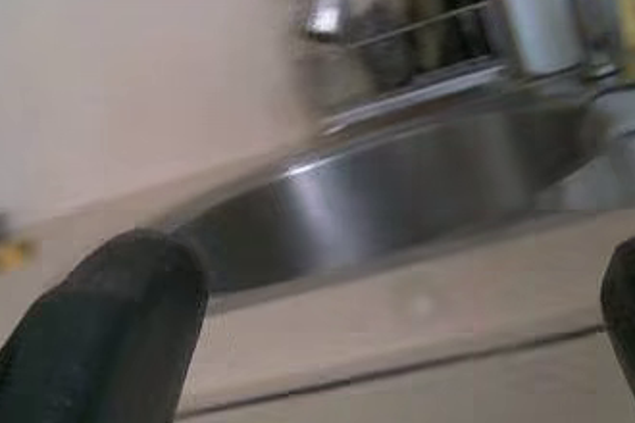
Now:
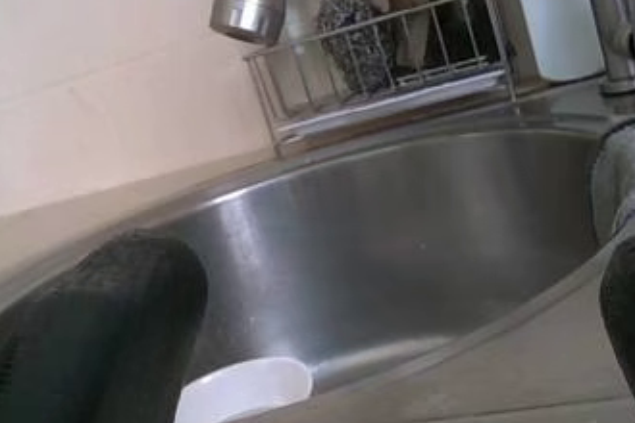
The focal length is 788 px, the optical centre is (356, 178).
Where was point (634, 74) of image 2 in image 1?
[605, 62]
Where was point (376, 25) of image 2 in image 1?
[401, 35]
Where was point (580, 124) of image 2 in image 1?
[567, 99]
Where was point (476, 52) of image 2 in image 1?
[480, 53]
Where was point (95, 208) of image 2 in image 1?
[166, 194]
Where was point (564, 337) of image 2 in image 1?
[589, 191]
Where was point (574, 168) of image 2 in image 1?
[565, 130]
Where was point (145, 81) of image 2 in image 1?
[200, 89]
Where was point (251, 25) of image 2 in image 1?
[334, 32]
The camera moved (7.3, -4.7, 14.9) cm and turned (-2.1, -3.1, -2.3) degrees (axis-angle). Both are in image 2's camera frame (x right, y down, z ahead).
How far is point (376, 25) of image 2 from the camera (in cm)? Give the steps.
Same point in image 1: (401, 35)
Lens distortion: small
With the camera's turn undone = (401, 35) rotated by (2.1, 3.1, 2.3) degrees = (451, 7)
Disparity in x = 451 − 376 = 75 px
Pixels from centre = 451 − 356 = 95 px
Depth = (focal length × move right − pixels from centre × move ahead) ÷ disparity = (788 × 7.3 − 95 × 14.9) ÷ 75 = (5752.4 − 1415.5) ÷ 75 = 4336.9 ÷ 75 = 57.8 cm
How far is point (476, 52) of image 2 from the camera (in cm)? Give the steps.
Same point in image 1: (480, 53)
Lens distortion: small
With the camera's turn undone = (480, 53) rotated by (2.1, 3.1, 2.3) degrees = (531, 28)
Disparity in x = 531 − 476 = 55 px
Pixels from centre = 531 − 356 = 175 px
Depth = (focal length × move right − pixels from centre × move ahead) ÷ disparity = (788 × 7.3 − 175 × 14.9) ÷ 55 = (5752.4 − 2607.5) ÷ 55 = 3144.9 ÷ 55 = 57.2 cm
